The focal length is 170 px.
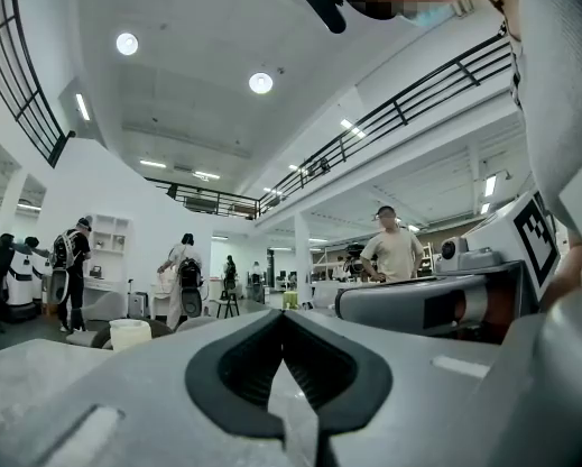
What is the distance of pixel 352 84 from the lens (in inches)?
121.24

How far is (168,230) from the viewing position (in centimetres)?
300.2

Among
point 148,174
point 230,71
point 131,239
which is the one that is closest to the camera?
point 131,239

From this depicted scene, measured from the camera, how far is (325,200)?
3.419 metres

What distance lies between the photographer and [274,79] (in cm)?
355.2

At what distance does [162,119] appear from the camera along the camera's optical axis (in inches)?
169.23

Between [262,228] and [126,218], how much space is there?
3824mm

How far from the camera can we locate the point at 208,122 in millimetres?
4898

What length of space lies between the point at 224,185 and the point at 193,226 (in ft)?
19.521

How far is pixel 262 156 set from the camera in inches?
270.01

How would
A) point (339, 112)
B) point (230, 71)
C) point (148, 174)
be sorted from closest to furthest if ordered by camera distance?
point (230, 71)
point (339, 112)
point (148, 174)

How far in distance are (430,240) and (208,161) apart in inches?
393.59

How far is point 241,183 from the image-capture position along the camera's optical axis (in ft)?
27.495

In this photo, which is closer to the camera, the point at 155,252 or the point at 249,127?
the point at 155,252

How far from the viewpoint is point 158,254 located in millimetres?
2785

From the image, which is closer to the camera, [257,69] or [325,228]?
[257,69]

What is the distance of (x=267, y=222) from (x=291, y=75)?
4.317 metres

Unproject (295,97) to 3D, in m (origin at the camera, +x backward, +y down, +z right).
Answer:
(-4.124, -3.992, 0.180)

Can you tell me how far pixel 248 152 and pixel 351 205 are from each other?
496.8 cm

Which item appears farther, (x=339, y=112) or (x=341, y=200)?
(x=339, y=112)

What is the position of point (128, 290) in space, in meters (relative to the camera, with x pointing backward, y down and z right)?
(-2.230, 1.068, -2.908)

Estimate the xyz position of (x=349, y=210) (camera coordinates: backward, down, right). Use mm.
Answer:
(-4461, -617, 1585)

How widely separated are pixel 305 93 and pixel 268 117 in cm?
149.0
